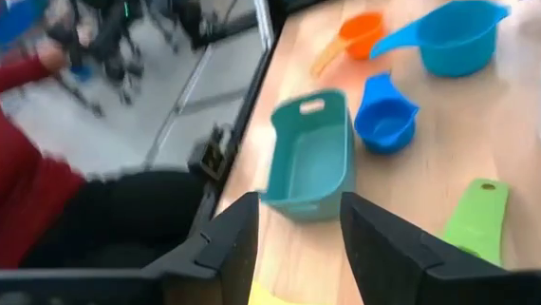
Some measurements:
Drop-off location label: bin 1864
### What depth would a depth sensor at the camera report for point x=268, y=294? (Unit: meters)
0.317 metres

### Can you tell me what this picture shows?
A black two-fingered gripper is over a light wooden table holding a teal bin and several colorful scoops or measuring cups, with a person in red and black off to the left.

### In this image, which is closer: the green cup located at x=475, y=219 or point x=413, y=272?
point x=413, y=272

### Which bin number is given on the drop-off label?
Bin 1864

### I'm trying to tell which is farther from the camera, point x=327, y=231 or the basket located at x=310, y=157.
the basket located at x=310, y=157

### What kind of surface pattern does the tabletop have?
The tabletop has a light wood-grain look.

